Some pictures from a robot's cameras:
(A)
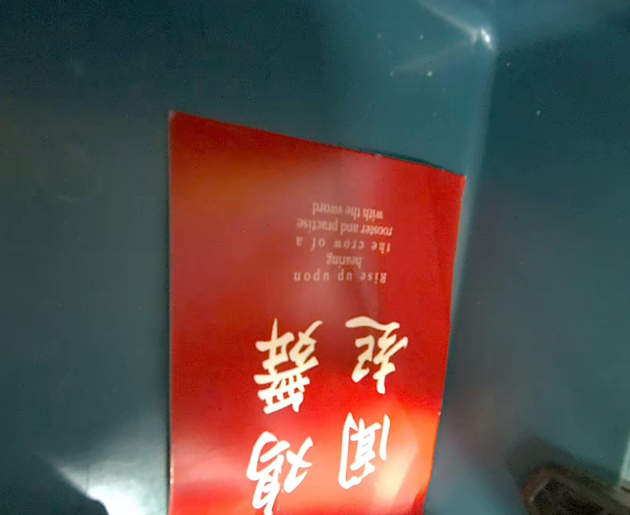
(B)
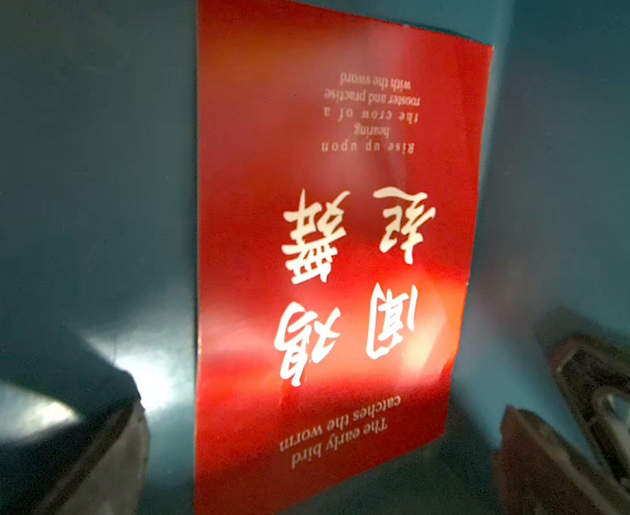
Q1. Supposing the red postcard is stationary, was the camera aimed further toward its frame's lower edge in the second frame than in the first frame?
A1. Yes.

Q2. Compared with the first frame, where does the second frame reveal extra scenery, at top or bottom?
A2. Bottom.

